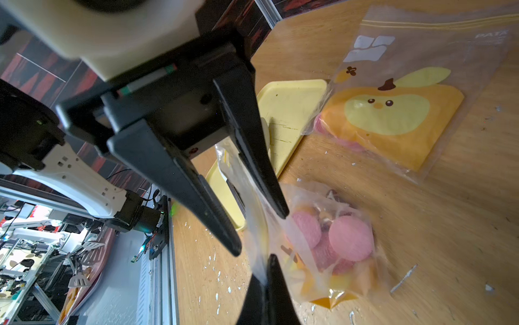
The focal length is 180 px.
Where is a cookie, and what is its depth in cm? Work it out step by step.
Pixel: (350, 239)
Edges: (329, 238), (373, 238)
Apparent span = 373 − 329 = 44 px
Physical span ≈ 4.1 cm
Distance from the camera = focal length × physical span ÷ apparent span = 180 × 4.1 ÷ 44 = 16.8 cm
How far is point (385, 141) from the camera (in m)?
0.203
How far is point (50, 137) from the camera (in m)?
0.293
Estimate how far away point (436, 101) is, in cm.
18.8
